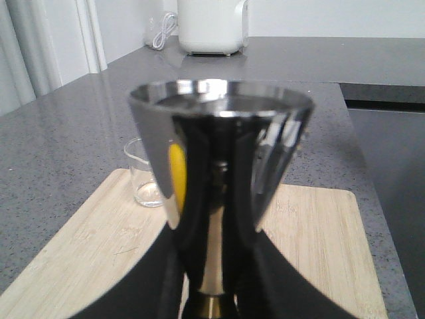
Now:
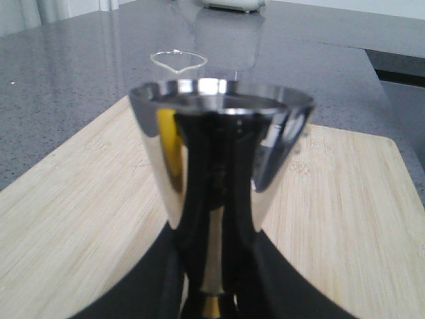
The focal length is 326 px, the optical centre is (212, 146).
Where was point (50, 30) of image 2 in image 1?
[44, 104]
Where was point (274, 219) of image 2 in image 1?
hidden
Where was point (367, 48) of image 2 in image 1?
[341, 81]
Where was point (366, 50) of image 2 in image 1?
[340, 84]
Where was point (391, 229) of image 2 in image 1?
[341, 294]
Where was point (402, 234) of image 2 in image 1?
[351, 299]
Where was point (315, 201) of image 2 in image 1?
hidden
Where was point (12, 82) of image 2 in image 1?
[10, 169]
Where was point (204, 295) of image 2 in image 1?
moved
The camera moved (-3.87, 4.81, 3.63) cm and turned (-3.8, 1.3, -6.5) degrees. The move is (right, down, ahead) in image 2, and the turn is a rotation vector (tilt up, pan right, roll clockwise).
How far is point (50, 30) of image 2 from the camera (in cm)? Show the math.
Match in image 1: (44, 104)
Lens distortion: small
With the camera's turn undone = (44, 104) rotated by (3.8, -1.3, 6.5) degrees = (40, 61)
Parallax in y = 61 − 30 = 31 px
Pixels from centre = 61 − 146 = -85 px
Depth = (focal length × move down − pixels from centre × move ahead) ÷ parallax = (326 × 4.81 − (-85) × 3.63) ÷ 31 = (1568.06 − (-308.55)) ÷ 31 = 1876.61 ÷ 31 = 60.5 cm
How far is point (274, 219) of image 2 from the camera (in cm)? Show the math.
Match in image 1: hidden, so can't triangulate
Depth by eye ≈ 21.2 cm
